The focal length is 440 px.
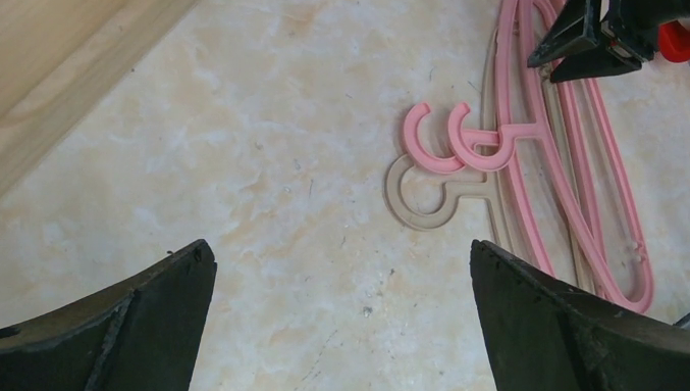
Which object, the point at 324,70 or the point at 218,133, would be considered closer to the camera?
the point at 218,133

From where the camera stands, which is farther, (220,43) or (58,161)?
(220,43)

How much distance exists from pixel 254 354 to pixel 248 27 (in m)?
0.298

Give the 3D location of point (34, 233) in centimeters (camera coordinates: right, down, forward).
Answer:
(-23.3, 2.8, 32.4)

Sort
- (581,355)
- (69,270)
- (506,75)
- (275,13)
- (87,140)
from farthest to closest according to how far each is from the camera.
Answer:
(506,75)
(275,13)
(87,140)
(69,270)
(581,355)

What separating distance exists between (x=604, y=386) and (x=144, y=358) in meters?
0.091

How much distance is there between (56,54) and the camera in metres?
0.353

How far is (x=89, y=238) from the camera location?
1.100ft

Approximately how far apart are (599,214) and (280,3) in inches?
16.54

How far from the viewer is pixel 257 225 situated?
37.9 centimetres

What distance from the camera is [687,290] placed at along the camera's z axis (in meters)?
0.520

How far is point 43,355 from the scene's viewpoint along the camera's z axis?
64 millimetres

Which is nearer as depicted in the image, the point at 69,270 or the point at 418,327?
the point at 69,270

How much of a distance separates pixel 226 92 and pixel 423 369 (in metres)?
0.306

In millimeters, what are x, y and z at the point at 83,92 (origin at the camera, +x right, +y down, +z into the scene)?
(-199, -78, 330)

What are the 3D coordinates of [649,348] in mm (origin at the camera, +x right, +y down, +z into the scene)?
(44, 22, 64)

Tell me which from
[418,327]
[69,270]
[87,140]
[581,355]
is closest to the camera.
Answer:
[581,355]

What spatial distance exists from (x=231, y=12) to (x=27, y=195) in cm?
23.7

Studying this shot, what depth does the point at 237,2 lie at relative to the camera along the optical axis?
0.423 m

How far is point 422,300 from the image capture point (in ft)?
1.349

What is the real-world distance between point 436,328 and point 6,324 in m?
0.342

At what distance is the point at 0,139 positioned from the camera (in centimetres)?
28.6

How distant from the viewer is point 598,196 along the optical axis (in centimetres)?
50.8
